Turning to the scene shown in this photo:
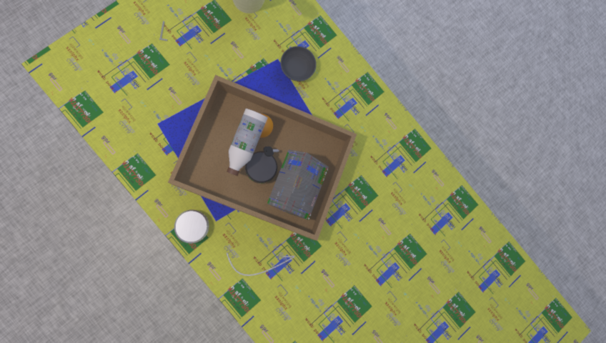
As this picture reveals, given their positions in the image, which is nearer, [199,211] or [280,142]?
[199,211]

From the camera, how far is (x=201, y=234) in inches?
42.14

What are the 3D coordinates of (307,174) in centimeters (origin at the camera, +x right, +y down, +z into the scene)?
(1.2, 0.6, 106.4)

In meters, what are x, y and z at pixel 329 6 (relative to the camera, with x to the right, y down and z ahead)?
(0.122, -0.753, 1.915)

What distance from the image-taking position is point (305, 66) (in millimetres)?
1194

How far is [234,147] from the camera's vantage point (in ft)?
3.404

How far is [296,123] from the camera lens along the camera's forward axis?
1.173 metres

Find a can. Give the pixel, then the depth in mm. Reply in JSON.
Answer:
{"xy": [261, 168], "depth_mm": 1109}

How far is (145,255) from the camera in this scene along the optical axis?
5.504 ft

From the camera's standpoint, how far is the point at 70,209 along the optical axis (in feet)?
5.435

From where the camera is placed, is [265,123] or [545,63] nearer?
[265,123]

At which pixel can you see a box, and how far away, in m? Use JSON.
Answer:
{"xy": [298, 184], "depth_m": 1.046}

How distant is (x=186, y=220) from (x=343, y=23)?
49.45 inches

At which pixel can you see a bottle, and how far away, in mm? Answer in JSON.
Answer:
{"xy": [245, 140], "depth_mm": 1033}

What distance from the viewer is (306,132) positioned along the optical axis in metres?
1.174

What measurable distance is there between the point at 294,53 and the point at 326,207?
0.447 m

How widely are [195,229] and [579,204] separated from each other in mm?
1825

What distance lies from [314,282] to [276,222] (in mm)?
209

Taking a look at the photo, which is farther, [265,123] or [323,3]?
[323,3]

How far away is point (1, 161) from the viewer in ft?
5.382

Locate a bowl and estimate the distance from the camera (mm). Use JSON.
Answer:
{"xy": [298, 63], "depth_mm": 1192}
